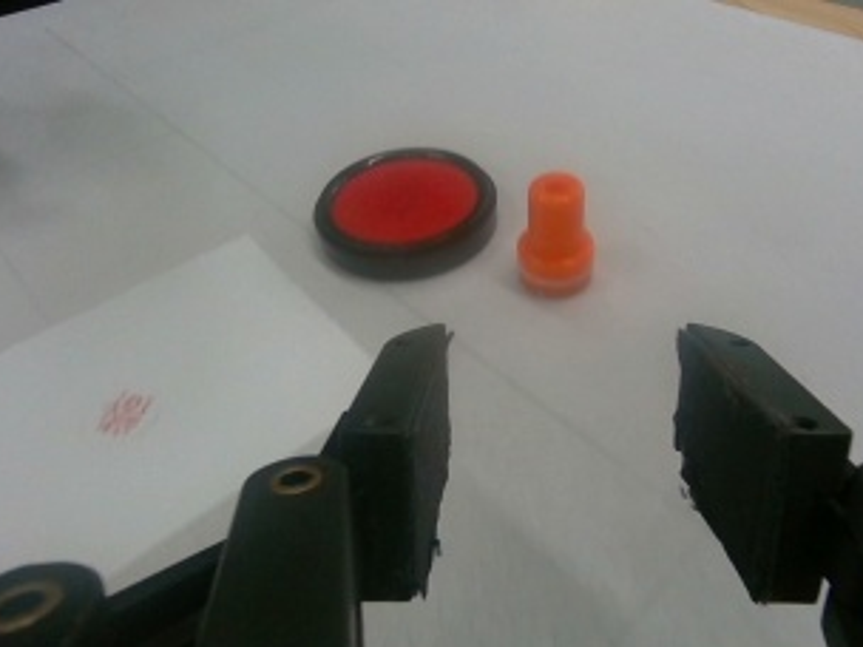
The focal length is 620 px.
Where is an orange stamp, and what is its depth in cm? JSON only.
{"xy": [557, 239], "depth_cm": 20.0}
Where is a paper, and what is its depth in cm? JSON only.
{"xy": [123, 412], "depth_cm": 18.8}
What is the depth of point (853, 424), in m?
0.17
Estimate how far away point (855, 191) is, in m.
0.24
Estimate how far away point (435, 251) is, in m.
0.21
